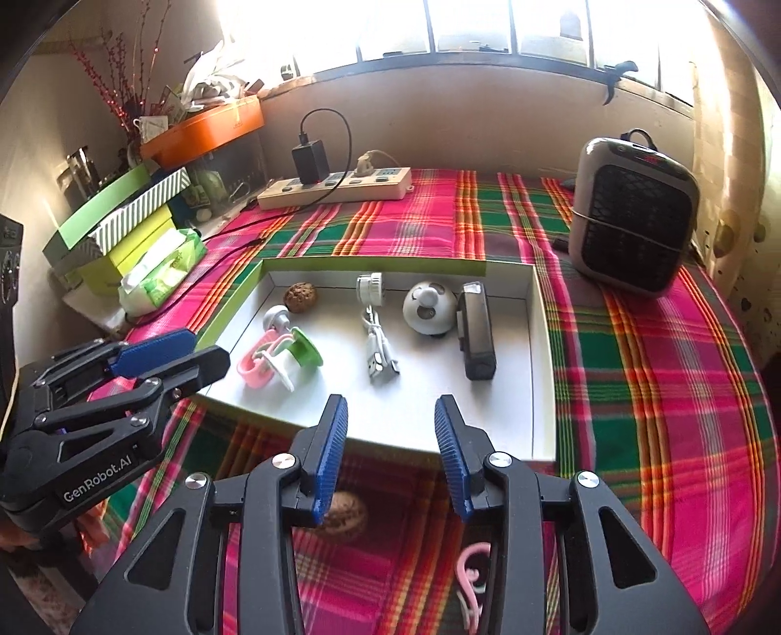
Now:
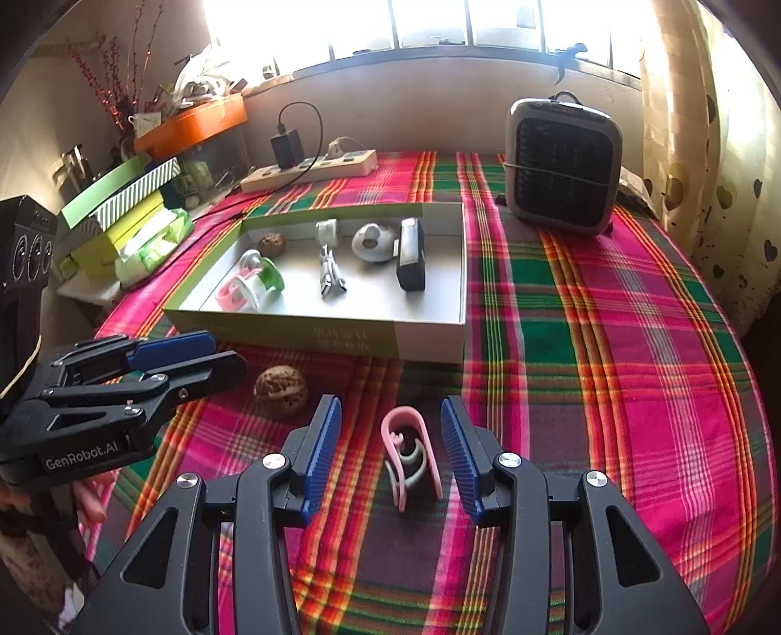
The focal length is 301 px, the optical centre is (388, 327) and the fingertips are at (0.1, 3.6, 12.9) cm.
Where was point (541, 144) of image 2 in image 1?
[617, 196]
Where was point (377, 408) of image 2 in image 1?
[444, 532]
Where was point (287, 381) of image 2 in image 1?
[346, 514]
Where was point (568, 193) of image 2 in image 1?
[639, 254]
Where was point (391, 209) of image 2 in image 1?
[447, 264]
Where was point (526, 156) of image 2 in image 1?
[601, 208]
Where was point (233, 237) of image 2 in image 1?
[253, 278]
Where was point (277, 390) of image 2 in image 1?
[336, 525]
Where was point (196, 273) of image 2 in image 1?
[213, 324]
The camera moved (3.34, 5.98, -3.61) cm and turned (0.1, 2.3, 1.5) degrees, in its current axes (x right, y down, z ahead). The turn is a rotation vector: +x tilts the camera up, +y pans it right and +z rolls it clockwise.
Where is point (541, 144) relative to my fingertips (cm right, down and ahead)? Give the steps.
Same point in image 1: (617, 196)
Lens distortion: too large to triangulate
Depth by eye ≈ 21.0 cm
Right of the camera ≈ 13.9 cm
Down from the camera ≈ -16.6 cm
From the fingertips = (right, down, depth) - fingertips = (13.9, -16.6, 21.0) - (0.1, 3.6, 12.9) = (13.8, -20.2, 8.1) cm
Would the fingertips close on that exact spot? no
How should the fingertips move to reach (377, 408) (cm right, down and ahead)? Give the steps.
Same point in image 1: (444, 532)
Lens distortion: too large to triangulate
Depth by eye ≈ 16.5 cm
Right of the camera = (x - centre x) * depth / focal length = (377 - 388) * 16.5 / 301 = -0.6 cm
Down from the camera = (y - centre y) * depth / focal length = (408 - 327) * 16.5 / 301 = 4.4 cm
From the fingertips = (right, down, depth) - fingertips = (-0.6, 4.4, 16.5) - (0.1, 3.6, 12.9) = (-0.7, 0.8, 3.6) cm
Would the fingertips close on that exact spot? no
